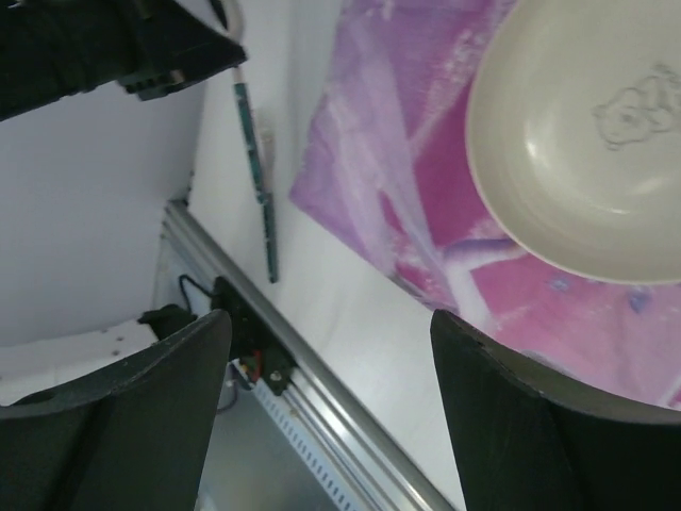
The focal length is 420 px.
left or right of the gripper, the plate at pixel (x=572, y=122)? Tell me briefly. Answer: Aligning the TCP with the plate at pixel (x=572, y=122) requires a shift to the right.
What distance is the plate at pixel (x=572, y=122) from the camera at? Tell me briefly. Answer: The range from the camera to the plate at pixel (x=572, y=122) is 268 mm.
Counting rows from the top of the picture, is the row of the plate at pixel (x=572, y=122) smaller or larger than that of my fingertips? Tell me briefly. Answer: The row number is smaller for the plate at pixel (x=572, y=122).
